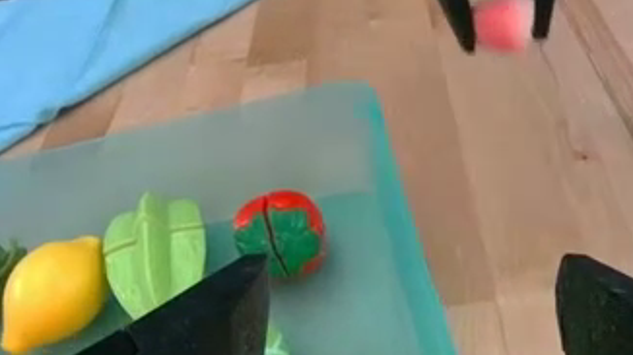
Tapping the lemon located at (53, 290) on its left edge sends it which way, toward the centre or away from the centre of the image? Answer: toward the centre
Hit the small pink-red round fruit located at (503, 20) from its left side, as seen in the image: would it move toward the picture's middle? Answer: no
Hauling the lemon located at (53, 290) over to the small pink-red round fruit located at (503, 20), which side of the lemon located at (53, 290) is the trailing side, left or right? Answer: left
